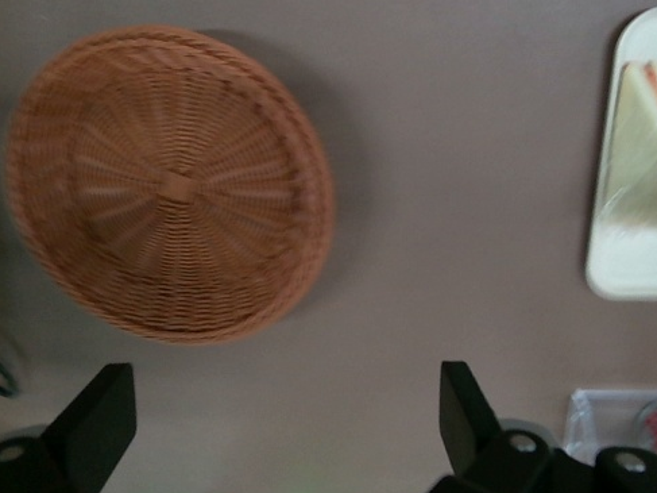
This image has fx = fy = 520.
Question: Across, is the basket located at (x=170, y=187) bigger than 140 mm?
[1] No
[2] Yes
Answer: [2] Yes

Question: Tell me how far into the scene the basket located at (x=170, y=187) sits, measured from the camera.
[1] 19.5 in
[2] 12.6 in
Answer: [1] 19.5 in

